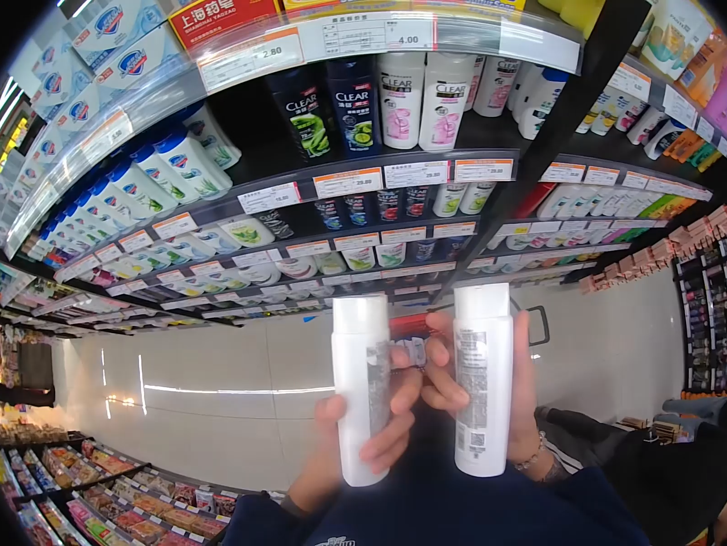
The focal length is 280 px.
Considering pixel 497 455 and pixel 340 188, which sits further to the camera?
pixel 340 188

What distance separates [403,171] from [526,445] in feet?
1.26

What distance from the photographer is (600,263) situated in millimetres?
1064

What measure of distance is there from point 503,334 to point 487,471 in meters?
0.12

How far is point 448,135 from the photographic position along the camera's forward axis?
0.33m

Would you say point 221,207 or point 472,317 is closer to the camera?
point 472,317

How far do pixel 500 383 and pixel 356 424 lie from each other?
0.12 metres

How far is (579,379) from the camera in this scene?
3.728 feet

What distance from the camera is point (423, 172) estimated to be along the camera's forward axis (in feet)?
1.22

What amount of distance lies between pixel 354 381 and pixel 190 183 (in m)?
0.36

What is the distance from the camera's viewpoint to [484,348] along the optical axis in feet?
0.63

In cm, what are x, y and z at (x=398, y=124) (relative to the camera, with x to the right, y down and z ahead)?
(4.3, -19.5, 32.6)

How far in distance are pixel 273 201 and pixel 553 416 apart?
5.450 ft

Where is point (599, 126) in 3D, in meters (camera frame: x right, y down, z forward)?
(0.455, -0.301, 0.340)

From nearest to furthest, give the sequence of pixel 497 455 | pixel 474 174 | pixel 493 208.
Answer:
pixel 497 455 → pixel 474 174 → pixel 493 208

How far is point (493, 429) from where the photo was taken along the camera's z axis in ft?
0.60

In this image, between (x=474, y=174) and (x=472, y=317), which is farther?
(x=474, y=174)

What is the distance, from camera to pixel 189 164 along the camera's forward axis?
0.988 ft

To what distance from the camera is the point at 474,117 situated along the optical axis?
38.9cm

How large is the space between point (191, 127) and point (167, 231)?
0.20m

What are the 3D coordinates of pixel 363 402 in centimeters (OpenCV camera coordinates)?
(-0.1, 9.9, 19.8)

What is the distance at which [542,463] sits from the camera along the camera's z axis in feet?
0.78

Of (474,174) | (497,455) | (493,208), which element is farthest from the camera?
(493,208)
